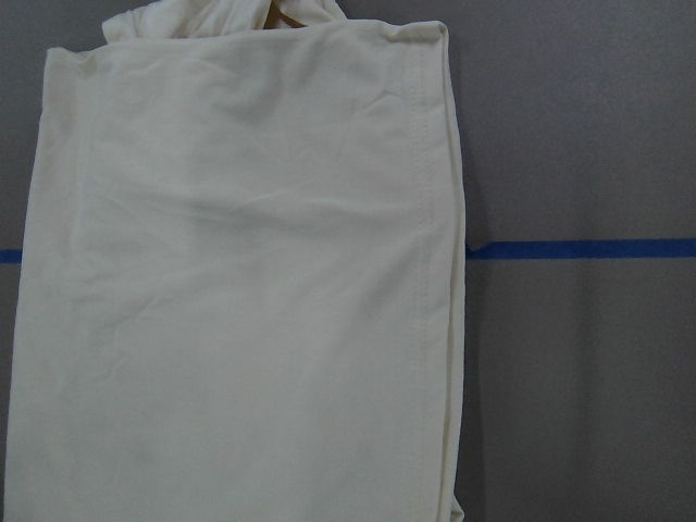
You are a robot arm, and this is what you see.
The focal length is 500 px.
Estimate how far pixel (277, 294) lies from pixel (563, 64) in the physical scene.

approximately 0.211 metres

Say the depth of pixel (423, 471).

approximately 0.277 metres

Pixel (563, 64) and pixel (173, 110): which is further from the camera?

pixel (173, 110)

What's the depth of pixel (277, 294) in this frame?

approximately 0.307 metres

